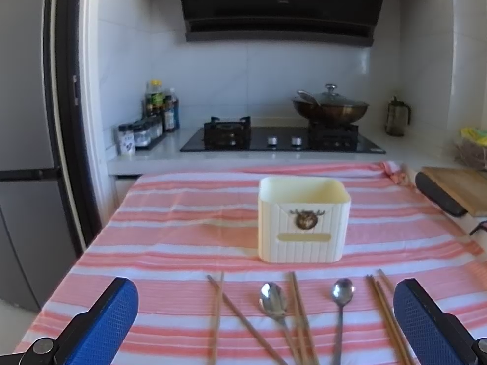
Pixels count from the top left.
**Does the cream ribbed plastic utensil box at (304, 213) measure wider than 0.1 m? Yes or no?**
Yes.

**Is the cream ribbed plastic utensil box at (304, 213) farther from the camera or closer to it than the wok?**
closer

**In the picture, does the path from the cream ribbed plastic utensil box at (304, 213) to the wok go down or up?**
up

